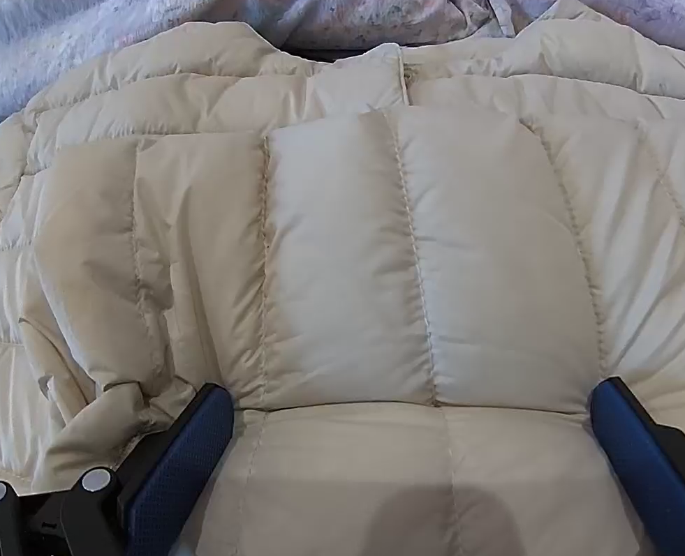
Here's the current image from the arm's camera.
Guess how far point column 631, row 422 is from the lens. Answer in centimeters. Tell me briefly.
About 7.8 cm.
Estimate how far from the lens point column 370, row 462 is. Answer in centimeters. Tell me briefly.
Roughly 9.1 cm from the viewpoint.
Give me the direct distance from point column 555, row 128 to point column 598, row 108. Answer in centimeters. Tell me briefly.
About 3.5 cm apart.
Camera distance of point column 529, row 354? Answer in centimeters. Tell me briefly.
Approximately 10.0 cm.
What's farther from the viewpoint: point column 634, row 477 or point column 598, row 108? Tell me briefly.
Point column 598, row 108, I'd say.
